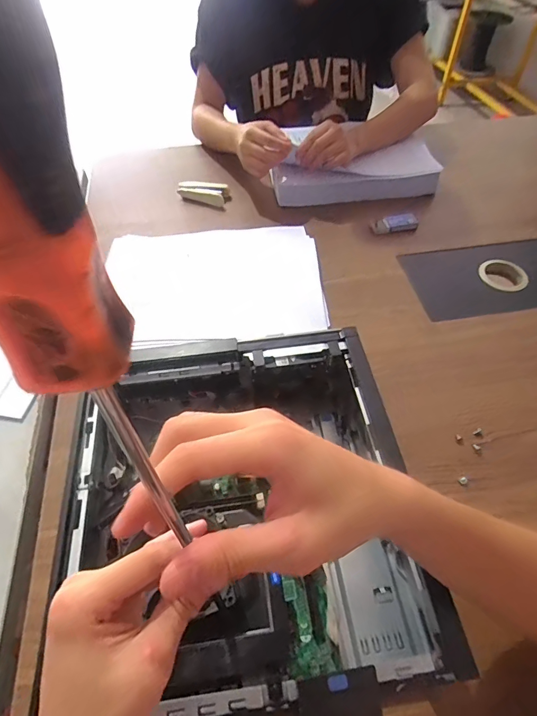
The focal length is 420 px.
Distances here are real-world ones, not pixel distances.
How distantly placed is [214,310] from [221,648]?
1.429ft

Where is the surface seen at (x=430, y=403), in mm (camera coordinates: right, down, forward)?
(199, 56, 516)

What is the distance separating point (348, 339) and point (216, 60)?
850 millimetres

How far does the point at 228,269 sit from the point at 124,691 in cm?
55.6

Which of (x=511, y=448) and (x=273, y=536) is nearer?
(x=273, y=536)

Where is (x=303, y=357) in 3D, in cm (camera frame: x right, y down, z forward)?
(3.7, 0.0, 44.5)

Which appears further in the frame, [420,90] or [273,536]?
[420,90]

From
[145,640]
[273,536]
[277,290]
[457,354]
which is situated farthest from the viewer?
[277,290]

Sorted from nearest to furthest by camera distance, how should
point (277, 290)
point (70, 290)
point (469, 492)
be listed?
1. point (70, 290)
2. point (469, 492)
3. point (277, 290)

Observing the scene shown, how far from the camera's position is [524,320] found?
0.569 metres

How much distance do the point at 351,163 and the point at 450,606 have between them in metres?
0.762

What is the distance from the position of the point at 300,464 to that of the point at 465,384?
0.403 m

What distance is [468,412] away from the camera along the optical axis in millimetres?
498

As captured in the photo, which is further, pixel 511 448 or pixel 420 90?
pixel 420 90

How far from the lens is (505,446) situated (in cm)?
47.3

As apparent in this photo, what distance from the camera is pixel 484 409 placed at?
500mm

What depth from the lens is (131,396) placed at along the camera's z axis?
509 millimetres

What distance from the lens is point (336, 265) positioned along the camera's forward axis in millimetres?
681

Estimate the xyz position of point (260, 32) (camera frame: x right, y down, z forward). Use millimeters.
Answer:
(-17, -686, 883)

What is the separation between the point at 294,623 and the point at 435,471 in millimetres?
221

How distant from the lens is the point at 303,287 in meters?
0.616

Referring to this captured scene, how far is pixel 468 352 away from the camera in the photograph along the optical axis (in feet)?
1.817

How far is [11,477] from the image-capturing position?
0.450 metres
